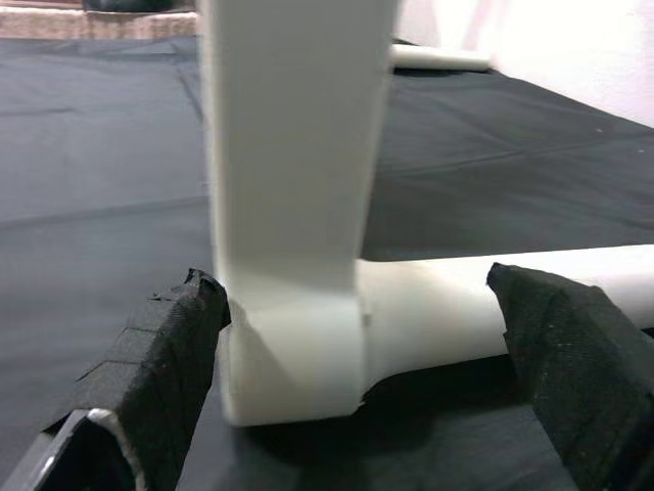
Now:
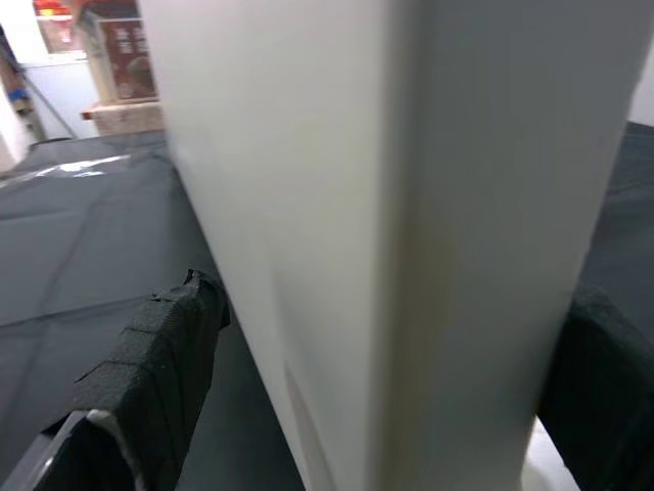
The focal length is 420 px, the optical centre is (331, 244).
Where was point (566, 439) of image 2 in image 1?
on the gripper
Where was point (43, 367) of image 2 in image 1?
out of view
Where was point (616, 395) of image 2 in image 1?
on the gripper
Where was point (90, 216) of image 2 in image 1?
out of view
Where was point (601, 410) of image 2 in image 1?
on the gripper
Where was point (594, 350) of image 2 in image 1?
on the gripper
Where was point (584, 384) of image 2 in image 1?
on the gripper
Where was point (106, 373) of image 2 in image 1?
on the gripper
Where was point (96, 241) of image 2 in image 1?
out of view
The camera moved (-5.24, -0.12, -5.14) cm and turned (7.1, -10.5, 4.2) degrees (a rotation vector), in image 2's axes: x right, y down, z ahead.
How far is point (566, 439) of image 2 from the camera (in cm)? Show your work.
Match in image 1: it moves with the camera, so can't triangulate
Estimated depth: about 7.7 cm
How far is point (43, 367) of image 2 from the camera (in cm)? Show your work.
Match in image 1: out of view, so can't triangulate
Estimated depth: about 23.1 cm
